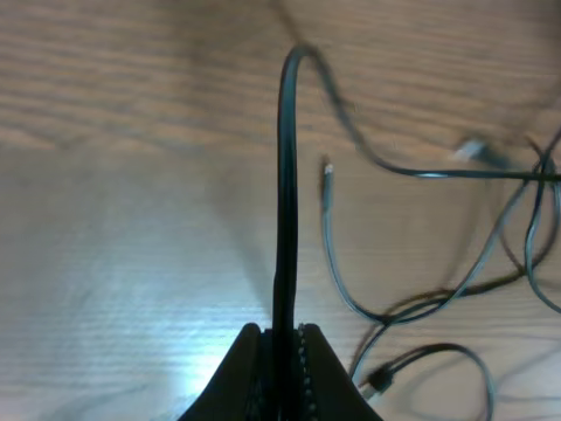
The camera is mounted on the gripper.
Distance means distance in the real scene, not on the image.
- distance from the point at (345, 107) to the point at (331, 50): 4.6 centimetres.
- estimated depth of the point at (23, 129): 26.3 centimetres.
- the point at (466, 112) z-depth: 33.6 centimetres.
